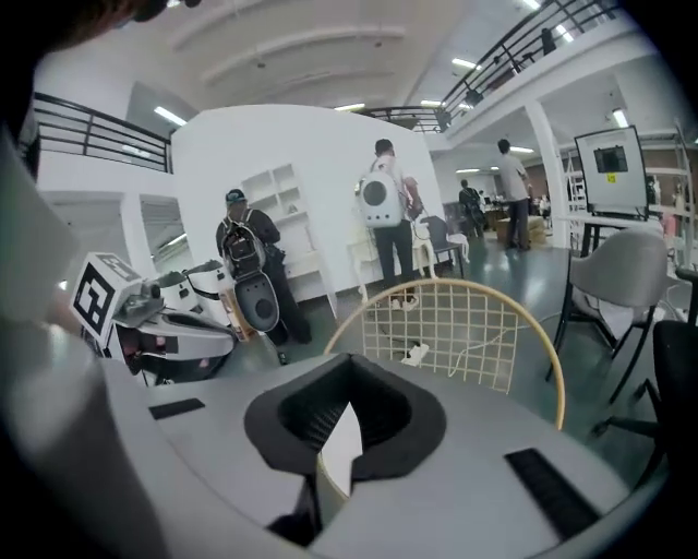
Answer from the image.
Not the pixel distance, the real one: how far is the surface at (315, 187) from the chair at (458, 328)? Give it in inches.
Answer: 85.7 inches
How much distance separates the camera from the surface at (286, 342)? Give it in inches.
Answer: 64.2 inches
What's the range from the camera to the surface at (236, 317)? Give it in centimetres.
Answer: 172.4 centimetres
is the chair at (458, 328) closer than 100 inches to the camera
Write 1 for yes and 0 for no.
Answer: 1
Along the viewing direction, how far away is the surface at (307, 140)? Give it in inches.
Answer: 69.6 inches
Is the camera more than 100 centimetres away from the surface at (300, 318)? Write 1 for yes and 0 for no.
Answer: 1
